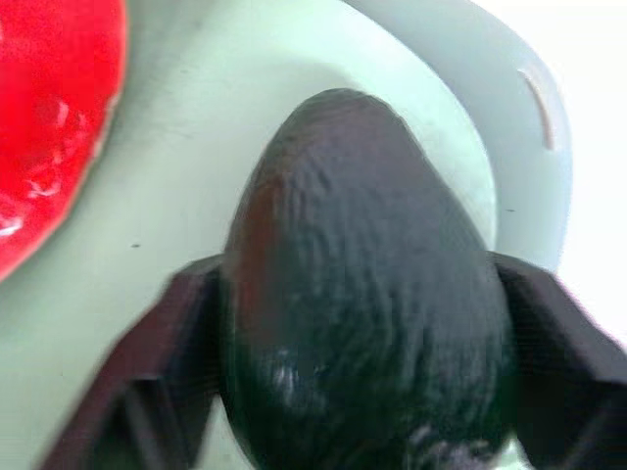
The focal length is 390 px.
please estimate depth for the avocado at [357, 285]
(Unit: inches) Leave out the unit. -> 2.3
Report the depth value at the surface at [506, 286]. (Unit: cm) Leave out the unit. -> 7.3
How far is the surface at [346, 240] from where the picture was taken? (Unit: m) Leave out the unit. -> 0.061
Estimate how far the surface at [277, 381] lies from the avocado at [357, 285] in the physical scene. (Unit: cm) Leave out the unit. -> 1.9
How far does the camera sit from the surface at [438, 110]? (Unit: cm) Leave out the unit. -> 11.9
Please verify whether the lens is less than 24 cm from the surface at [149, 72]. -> Yes.
